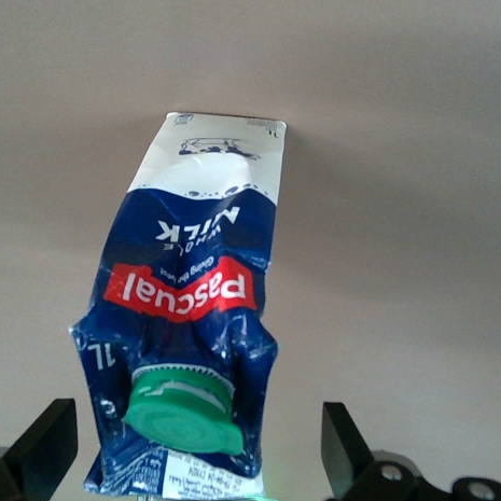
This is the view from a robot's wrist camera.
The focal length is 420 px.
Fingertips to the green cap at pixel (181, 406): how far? 2 in
